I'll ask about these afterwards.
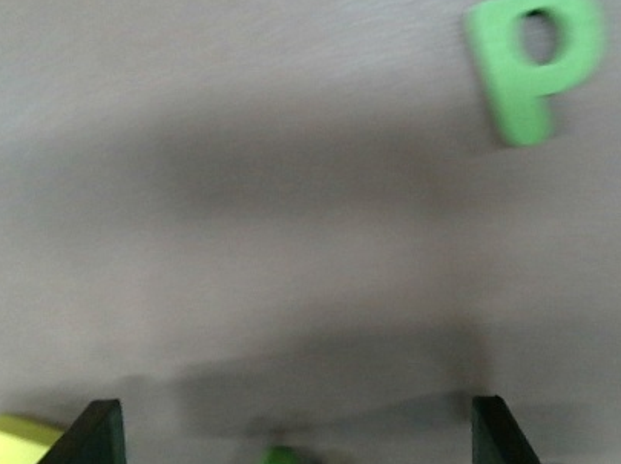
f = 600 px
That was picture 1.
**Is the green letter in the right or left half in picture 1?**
right

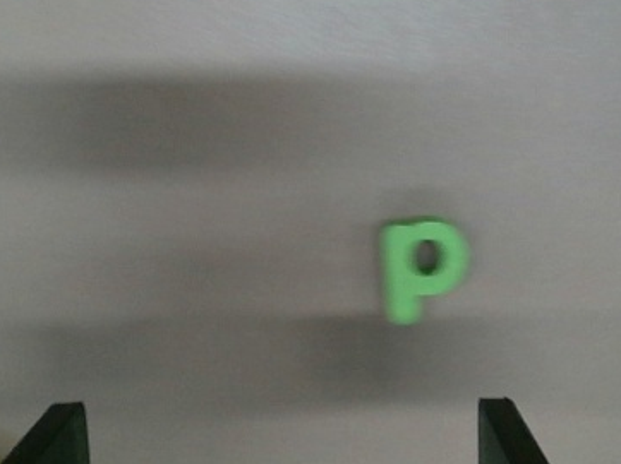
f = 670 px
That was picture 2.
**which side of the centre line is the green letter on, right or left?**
right

